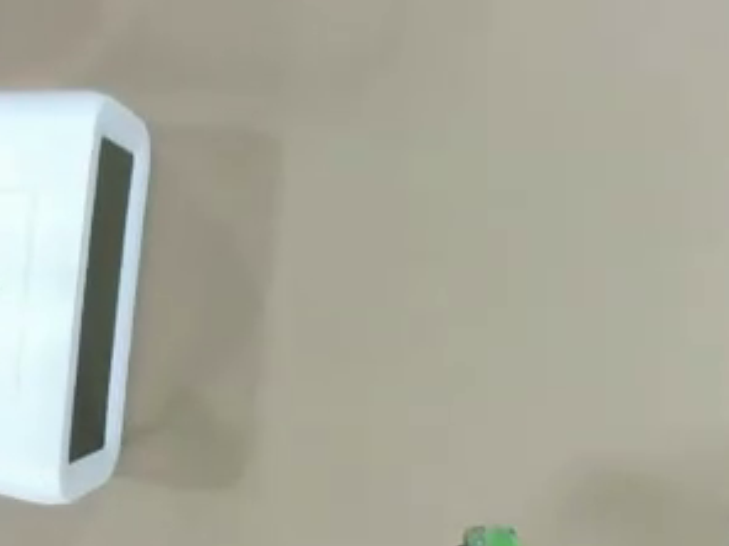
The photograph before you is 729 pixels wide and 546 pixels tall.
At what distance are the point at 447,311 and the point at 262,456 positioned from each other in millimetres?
88

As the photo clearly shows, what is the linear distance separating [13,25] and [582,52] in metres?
0.226

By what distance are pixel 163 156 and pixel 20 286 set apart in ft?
0.308

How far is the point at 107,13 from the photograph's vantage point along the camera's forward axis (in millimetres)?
334

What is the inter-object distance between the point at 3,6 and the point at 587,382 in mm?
275

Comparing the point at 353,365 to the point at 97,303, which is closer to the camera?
the point at 97,303

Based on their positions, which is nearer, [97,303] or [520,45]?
[97,303]

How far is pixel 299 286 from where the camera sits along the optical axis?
0.332 m

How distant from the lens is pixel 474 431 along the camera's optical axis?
0.331m

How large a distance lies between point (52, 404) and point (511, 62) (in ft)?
0.687

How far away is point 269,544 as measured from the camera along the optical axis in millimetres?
328

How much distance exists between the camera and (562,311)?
333mm

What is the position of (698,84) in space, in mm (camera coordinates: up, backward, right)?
(75, -337, 135)

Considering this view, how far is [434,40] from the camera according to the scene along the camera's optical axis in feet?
1.103

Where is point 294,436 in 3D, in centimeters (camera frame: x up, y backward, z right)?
(-6.1, -33.0, -2.6)

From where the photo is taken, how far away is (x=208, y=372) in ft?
1.083

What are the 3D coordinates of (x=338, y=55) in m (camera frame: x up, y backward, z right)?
(0.083, -0.335, -0.008)

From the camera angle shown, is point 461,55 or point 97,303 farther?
point 461,55

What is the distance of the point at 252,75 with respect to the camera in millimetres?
334

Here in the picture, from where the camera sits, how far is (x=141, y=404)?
12.93 inches

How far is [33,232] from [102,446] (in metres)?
0.088
